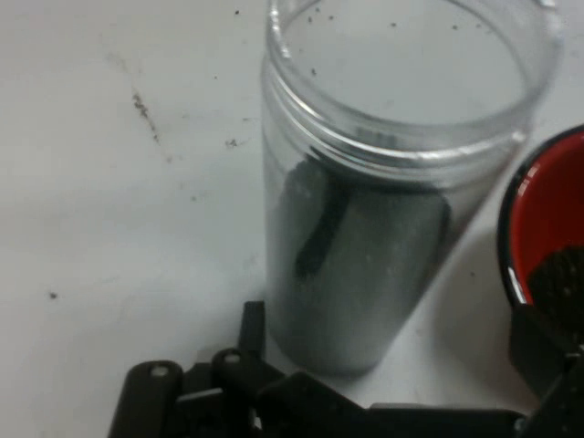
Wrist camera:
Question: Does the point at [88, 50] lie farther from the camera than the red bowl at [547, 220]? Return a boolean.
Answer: true

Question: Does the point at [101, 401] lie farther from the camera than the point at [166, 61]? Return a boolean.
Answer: false

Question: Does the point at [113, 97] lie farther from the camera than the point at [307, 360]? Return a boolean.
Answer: true

